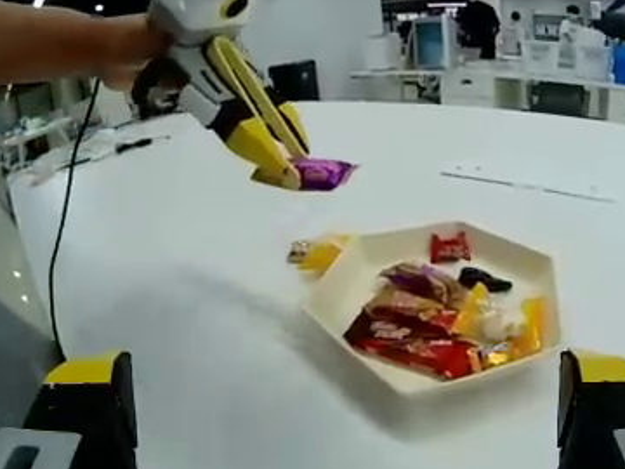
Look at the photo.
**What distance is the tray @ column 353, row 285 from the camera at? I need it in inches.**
13.4

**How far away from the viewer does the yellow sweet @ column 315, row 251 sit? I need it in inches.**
14.9

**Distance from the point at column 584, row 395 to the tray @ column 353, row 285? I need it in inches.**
10.8

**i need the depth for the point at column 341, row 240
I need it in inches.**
15.3

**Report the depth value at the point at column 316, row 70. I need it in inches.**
105.5

